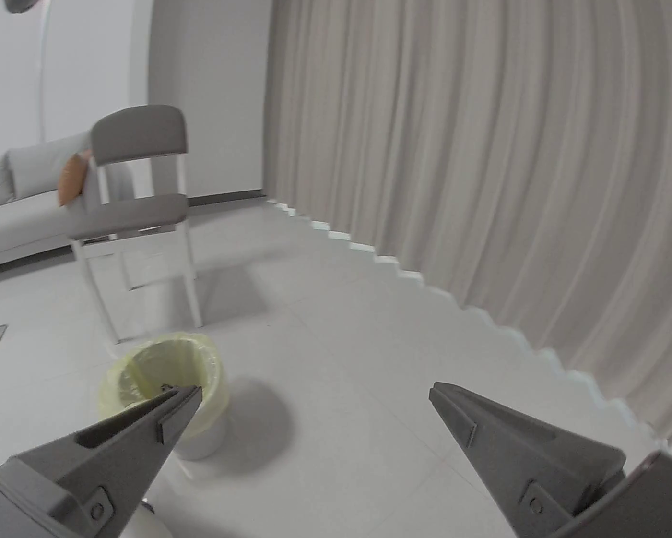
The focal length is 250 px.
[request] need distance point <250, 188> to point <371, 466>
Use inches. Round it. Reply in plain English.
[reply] The actual distance between point <250, 188> and point <371, 466> is close to 102 inches.
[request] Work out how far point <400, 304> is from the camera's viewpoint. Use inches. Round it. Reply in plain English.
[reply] Along the camera's viewing axis, point <400, 304> is 45 inches out.
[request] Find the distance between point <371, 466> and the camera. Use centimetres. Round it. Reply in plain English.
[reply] The depth of point <371, 466> is 51 centimetres.
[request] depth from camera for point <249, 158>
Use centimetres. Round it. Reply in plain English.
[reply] Point <249, 158> is at a depth of 231 centimetres.
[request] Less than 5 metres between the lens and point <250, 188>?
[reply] yes
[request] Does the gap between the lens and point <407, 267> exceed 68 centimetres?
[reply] yes
